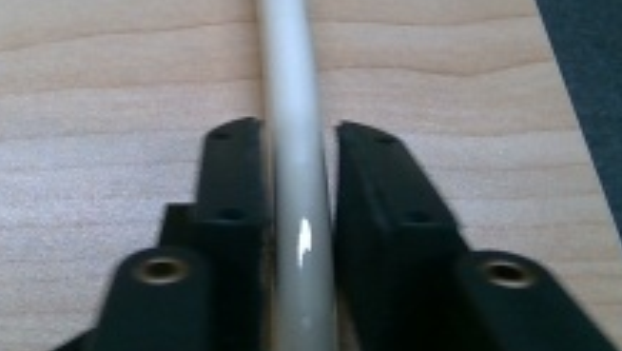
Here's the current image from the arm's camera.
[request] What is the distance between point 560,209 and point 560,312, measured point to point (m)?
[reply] about 0.070 metres
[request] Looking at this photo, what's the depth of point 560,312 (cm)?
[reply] about 6.5 centimetres
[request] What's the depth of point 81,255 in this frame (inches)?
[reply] about 4.1 inches
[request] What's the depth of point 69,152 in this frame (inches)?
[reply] about 4.4 inches
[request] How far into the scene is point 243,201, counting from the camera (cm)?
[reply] about 7.6 centimetres
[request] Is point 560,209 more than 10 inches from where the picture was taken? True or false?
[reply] false
